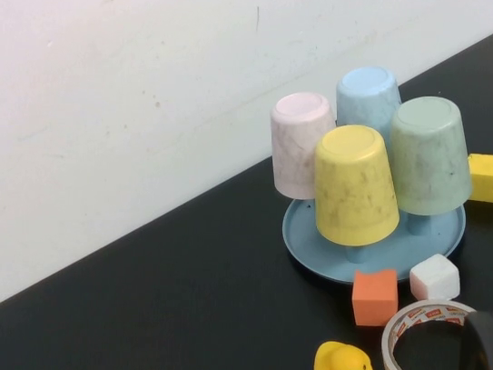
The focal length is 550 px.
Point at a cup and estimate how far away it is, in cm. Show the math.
Location: (301, 118)
Edges: (303, 93), (303, 199)
Size in pixels = 199 - 93 = 106 px
Physical size ≈ 10.5 cm
Distance = focal length · physical size / size in pixels = 550 · 10.5 / 106 = 54.5 cm
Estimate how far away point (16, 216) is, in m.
0.56
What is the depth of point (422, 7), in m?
0.79
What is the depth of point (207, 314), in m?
0.53
